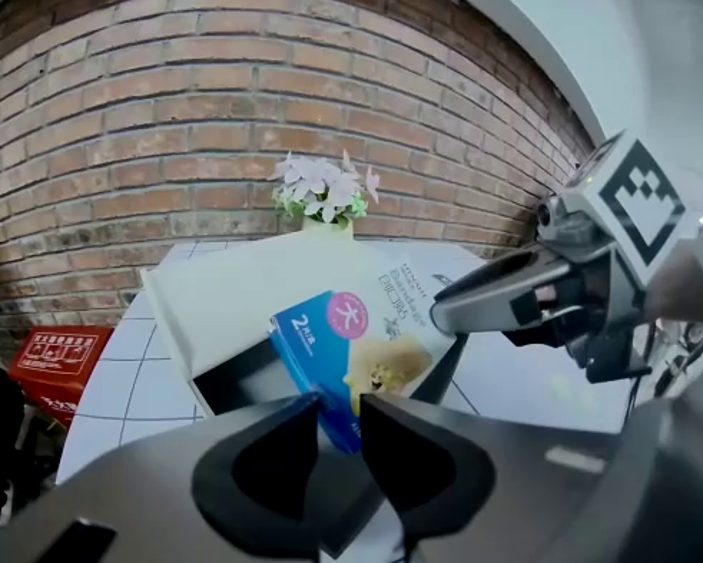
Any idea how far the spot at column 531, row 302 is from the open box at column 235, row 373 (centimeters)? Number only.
23.1
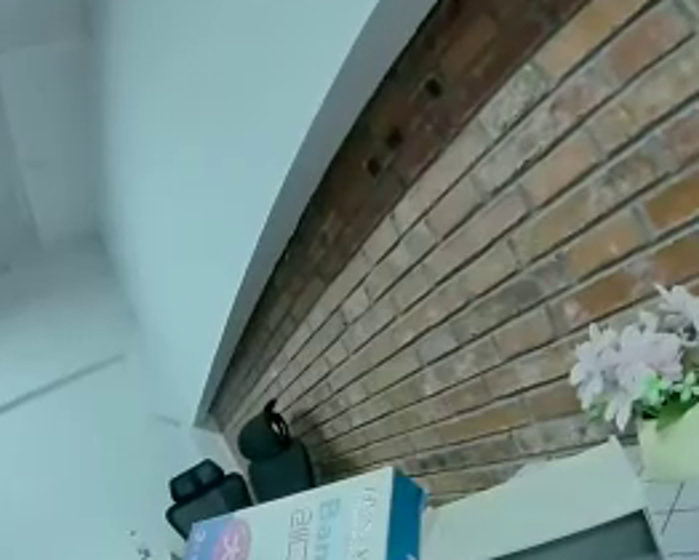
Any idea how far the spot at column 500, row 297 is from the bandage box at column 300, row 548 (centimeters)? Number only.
59.4
